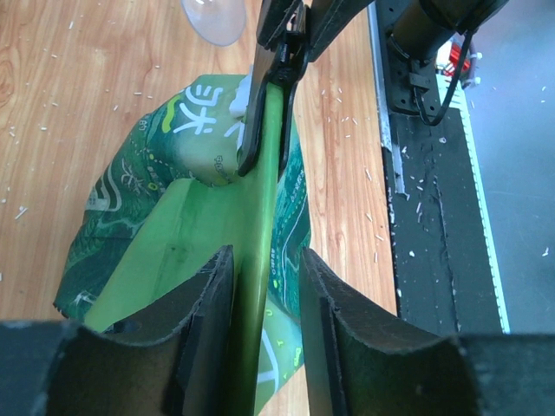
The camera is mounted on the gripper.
Prompt: Figure out whether the spot at (276, 312) or the spot at (231, 354) is nearer the camera.
a) the spot at (276, 312)
b) the spot at (231, 354)
Response: b)

Prompt: Could you check which is nearer to the camera, the spot at (166, 286) or the spot at (491, 250)?
a) the spot at (491, 250)
b) the spot at (166, 286)
Response: b)

Prompt: Depth difference? the spot at (347, 250) vs. the spot at (134, 247).
a) 86 centimetres
b) 18 centimetres
c) 51 centimetres
d) 30 centimetres
Response: b)

Prompt: Estimate the distance from the camera to the spot at (473, 231).
a) 20 centimetres
b) 41 centimetres
Response: b)

Prompt: How far is the spot at (347, 250) from the spot at (166, 286)?
a) 10 centimetres
b) 15 centimetres
c) 23 centimetres
Response: c)

Prompt: how far is it the spot at (231, 354) to the spot at (473, 231)
a) 18 centimetres
b) 76 centimetres
c) 157 centimetres
d) 37 centimetres
Response: d)

